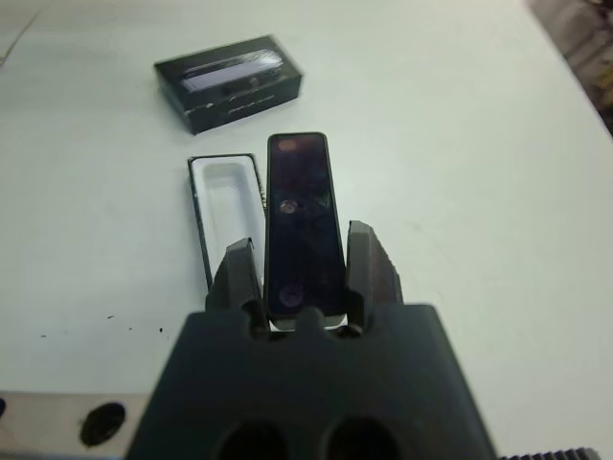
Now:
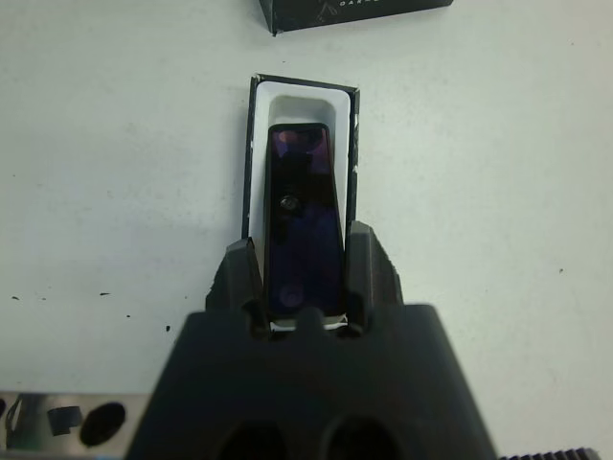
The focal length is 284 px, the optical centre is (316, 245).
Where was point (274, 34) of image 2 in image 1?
[194, 135]
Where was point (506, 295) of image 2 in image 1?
[390, 255]
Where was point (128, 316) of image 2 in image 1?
[131, 328]
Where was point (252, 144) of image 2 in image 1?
[197, 195]
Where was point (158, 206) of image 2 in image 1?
[137, 251]
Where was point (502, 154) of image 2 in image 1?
[358, 172]
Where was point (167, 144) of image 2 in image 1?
[136, 211]
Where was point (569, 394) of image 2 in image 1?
[459, 310]
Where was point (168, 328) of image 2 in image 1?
[161, 329]
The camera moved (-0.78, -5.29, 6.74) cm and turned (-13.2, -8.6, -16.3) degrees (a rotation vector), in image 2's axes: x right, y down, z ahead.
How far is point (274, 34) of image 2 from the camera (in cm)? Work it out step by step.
Same point in image 1: (194, 135)
Lens distortion: small
Corrected for the turn = (194, 135) rotated by (13.2, 8.6, 16.3) degrees = (276, 31)
Shift in y = 31 - 34 = -3 px, too small to triangulate
Estimated depth ≈ 14.8 cm
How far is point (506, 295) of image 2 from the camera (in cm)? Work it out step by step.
Same point in image 1: (390, 255)
Lens distortion: small
Corrected for the turn = (390, 255) rotated by (13.2, 8.6, 16.3) degrees = (442, 217)
Shift in y = 217 - 295 = -78 px
Pixels from centre = 217 - 245 = -28 px
Depth = (focal length · move down - pixels from centre · move ahead) / shift = (284 · (-5.29) - (-28) · 6.74) / (-78) = (-1502.36 - (-188.72)) / (-78) = -1313.64 / (-78) = 16.8 cm
